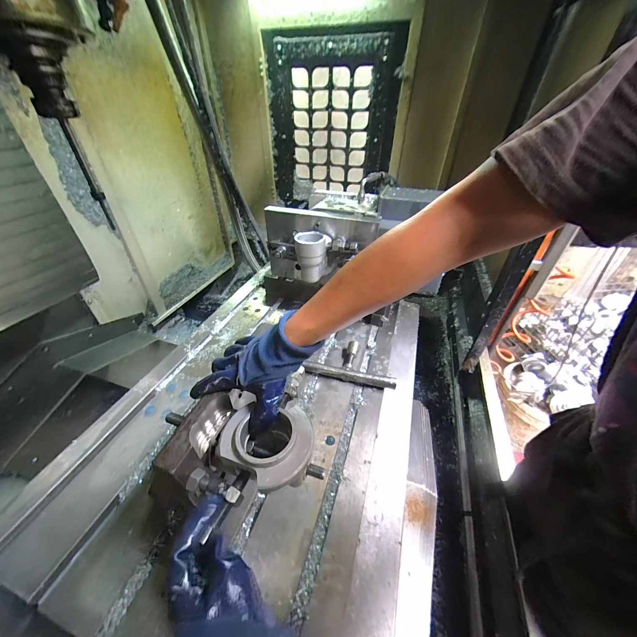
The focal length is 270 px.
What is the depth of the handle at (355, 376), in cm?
63.6
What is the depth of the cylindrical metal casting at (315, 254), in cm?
66.3
